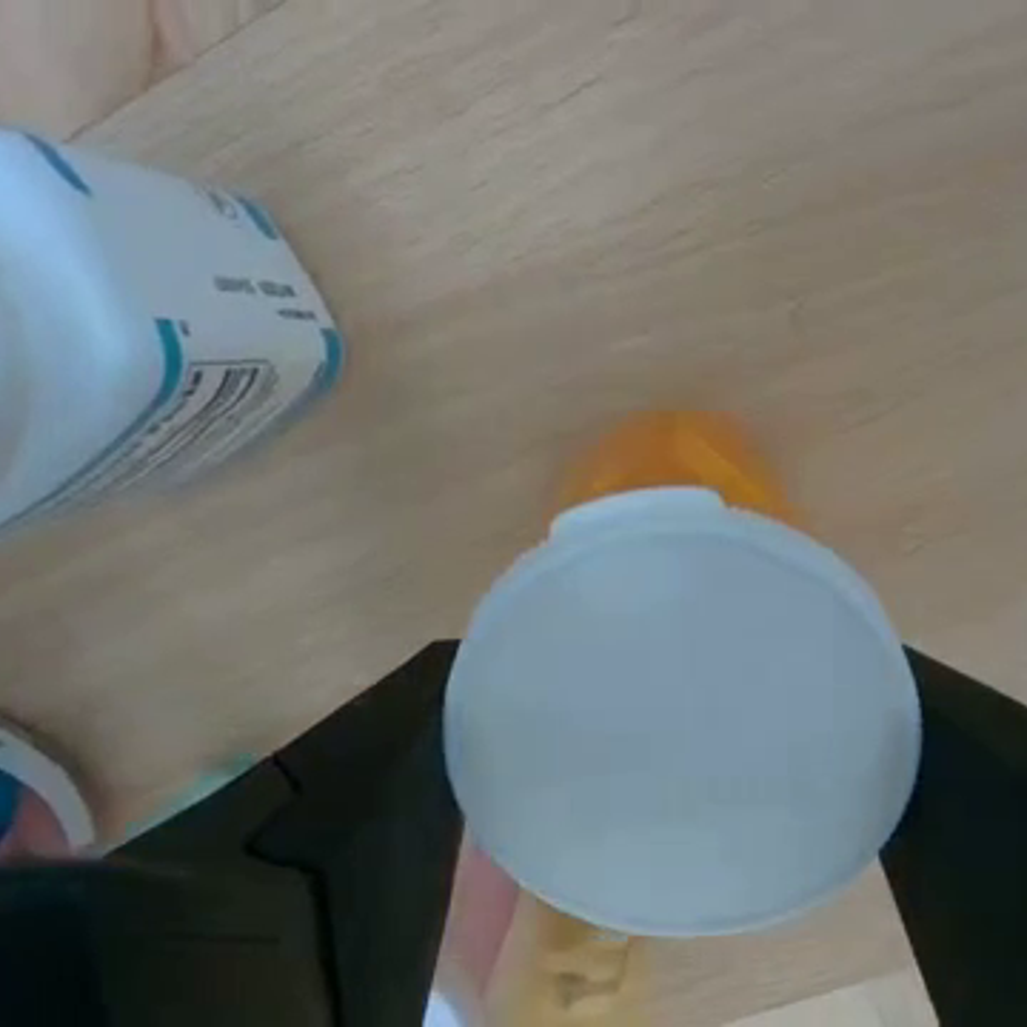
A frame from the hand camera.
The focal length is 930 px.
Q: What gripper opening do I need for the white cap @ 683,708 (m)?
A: About 0.043 metres.
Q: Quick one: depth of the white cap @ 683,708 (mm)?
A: Roughly 83 millimetres.
